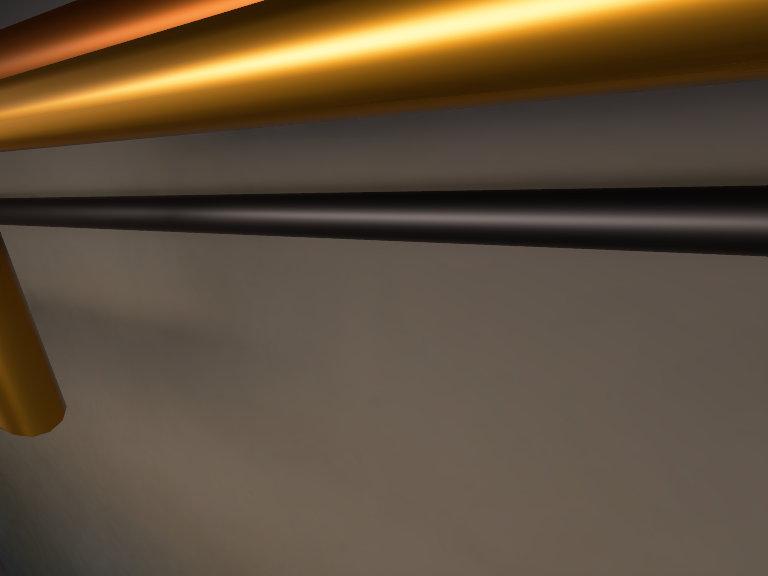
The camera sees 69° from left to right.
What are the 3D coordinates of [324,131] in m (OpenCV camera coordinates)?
(-0.088, -0.232, 0.831)

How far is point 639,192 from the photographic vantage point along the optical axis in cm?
50.4

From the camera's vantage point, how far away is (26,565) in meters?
2.778

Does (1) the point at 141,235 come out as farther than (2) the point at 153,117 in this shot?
Yes

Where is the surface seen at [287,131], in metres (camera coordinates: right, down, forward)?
(-0.150, -0.243, 0.870)

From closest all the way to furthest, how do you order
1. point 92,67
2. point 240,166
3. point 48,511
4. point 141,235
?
point 92,67 → point 240,166 → point 141,235 → point 48,511

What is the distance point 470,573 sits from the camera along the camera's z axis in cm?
100.6

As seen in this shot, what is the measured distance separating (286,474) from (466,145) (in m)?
0.833

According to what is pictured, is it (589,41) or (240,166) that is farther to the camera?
(240,166)

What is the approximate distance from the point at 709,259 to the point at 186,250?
909mm

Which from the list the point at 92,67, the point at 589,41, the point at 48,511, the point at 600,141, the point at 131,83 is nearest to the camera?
the point at 589,41

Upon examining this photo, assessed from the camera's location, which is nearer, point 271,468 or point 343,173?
point 343,173

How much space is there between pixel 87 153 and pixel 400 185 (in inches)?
30.61

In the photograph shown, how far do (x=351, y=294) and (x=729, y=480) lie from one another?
0.576 meters

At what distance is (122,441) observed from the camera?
5.322ft

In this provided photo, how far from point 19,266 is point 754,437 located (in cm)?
174.0

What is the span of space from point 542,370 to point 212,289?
0.670 m

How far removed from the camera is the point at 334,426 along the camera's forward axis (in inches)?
42.02

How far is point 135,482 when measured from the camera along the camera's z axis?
5.502 feet

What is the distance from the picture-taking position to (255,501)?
1.331 m

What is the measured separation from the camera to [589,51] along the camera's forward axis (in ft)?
0.736

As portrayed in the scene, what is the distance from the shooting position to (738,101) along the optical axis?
0.547m

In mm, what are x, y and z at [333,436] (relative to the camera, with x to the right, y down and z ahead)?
(-97, 286, 1080)
